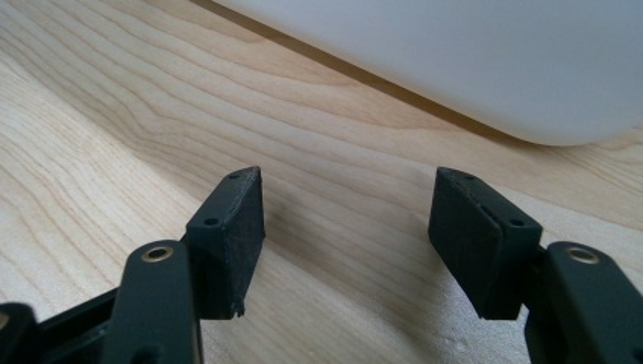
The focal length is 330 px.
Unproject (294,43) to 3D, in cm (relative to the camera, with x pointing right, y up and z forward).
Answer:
(-1.2, 6.4, 15.2)

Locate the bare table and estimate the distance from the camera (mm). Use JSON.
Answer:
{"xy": [114, 114], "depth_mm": 132}

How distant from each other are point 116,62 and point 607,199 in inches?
7.97

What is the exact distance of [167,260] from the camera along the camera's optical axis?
0.061 m

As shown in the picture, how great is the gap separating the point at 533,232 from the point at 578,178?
75 mm

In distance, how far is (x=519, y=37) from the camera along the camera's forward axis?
8.9 cm

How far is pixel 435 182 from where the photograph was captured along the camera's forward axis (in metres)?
0.090

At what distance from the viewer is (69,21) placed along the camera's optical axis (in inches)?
6.32

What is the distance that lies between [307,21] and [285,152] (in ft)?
0.164

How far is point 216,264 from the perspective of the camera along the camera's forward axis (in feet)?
0.218

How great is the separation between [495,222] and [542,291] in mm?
15

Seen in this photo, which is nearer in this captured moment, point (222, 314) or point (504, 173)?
point (222, 314)

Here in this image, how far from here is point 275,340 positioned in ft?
0.301

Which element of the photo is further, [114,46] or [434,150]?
[114,46]

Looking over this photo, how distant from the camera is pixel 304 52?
0.149m

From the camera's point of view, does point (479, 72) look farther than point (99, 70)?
No

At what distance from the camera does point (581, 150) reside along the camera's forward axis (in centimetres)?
12.3

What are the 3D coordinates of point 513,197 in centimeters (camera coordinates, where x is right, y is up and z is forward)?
(6.7, -0.6, 11.3)
